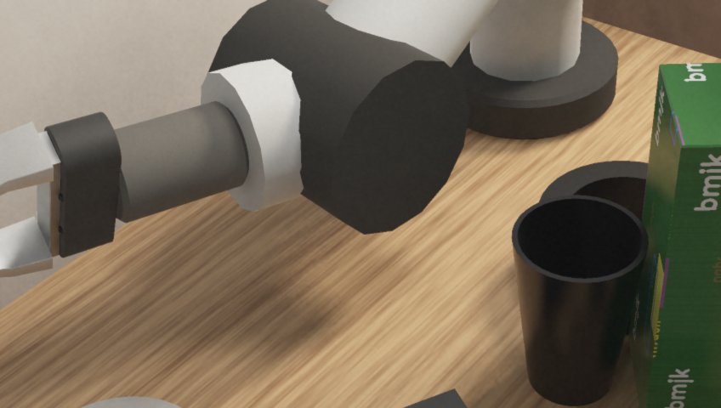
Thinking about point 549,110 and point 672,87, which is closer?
point 672,87

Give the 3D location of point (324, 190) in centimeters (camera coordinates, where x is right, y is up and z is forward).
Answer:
(-2.0, 0.7, 60.2)

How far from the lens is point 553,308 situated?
1.837ft

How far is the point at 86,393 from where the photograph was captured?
64.8cm

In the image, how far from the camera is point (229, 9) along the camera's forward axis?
98.3 centimetres

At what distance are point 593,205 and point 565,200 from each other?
0.58 inches

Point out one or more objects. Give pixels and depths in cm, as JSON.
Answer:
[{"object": "cup", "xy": [576, 309], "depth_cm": 55.5}]

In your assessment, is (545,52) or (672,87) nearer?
(672,87)

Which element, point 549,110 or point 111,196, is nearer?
point 111,196

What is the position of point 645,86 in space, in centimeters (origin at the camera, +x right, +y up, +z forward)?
(22.5, 9.3, 85.9)

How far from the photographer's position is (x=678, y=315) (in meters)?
0.540

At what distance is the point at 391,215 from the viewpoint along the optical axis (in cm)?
64.2

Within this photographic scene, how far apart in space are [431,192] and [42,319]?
0.264 meters

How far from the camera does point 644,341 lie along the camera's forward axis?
1.930 ft

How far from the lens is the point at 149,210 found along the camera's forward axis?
59.3cm

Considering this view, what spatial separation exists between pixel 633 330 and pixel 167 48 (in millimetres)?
497

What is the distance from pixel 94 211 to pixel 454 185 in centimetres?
28.5

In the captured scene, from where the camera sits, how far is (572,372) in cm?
59.2
